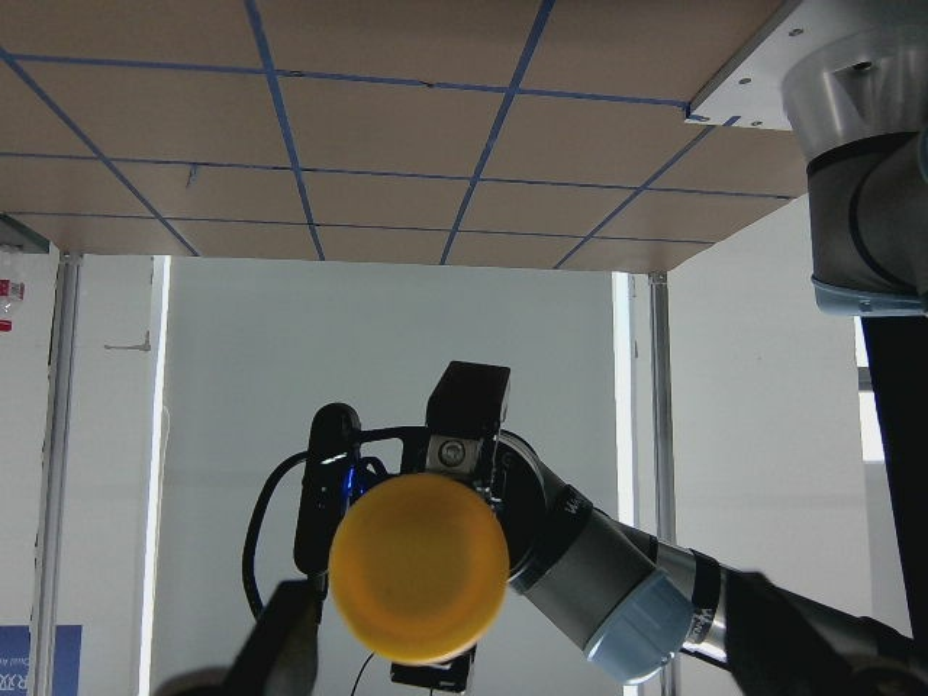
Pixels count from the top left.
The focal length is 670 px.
> In image terms, is the yellow button left of the end effector?
[A] Yes [B] No
A
